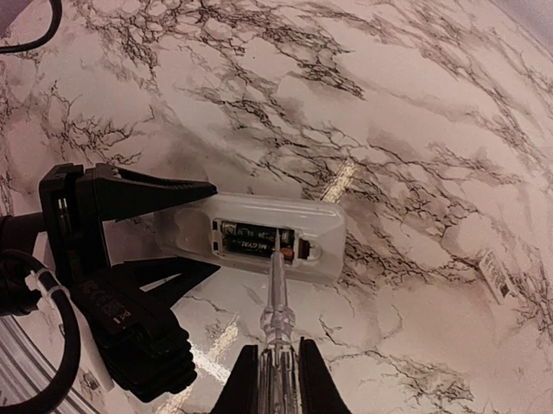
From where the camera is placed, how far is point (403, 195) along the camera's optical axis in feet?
0.768

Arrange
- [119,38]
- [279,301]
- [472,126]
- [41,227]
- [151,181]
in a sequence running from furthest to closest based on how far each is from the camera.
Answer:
[119,38] → [472,126] → [151,181] → [41,227] → [279,301]

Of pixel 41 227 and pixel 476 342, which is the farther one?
pixel 476 342

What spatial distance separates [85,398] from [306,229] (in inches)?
10.15

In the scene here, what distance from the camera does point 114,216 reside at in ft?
0.436

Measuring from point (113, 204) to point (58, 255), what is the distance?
0.039m

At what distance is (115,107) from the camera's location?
0.835 ft

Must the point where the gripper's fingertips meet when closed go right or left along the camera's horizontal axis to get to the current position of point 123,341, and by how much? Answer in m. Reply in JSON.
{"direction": "left", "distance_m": 0.049}

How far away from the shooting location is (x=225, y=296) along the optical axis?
0.723 feet

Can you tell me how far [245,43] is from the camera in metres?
0.266

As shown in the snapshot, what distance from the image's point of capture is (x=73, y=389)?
0.201 metres

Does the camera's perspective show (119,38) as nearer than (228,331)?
No

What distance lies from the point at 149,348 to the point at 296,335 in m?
0.158

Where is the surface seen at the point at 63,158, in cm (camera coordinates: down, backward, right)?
(-4.6, -24.5, -20.5)

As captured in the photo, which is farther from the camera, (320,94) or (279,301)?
(320,94)

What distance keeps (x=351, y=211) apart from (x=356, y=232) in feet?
0.056

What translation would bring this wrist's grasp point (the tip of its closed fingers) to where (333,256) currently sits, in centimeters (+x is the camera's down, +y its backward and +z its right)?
(-2.2, -6.8, 3.3)

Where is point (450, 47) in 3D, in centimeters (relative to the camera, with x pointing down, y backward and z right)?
(-18.1, -26.7, 20.8)

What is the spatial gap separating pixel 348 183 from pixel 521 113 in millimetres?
249

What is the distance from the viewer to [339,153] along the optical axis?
0.242 metres

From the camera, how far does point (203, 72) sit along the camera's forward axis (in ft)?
0.851

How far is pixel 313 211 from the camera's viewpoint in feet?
0.526

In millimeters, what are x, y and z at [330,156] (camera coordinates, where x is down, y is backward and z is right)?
(-40, -241, 50)

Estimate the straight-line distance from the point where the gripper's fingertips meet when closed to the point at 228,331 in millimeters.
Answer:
134

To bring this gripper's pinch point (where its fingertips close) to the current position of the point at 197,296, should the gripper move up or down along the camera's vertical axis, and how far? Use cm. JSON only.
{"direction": "down", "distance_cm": 2.0}

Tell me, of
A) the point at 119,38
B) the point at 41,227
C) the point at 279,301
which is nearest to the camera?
the point at 279,301

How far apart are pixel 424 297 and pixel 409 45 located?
256mm
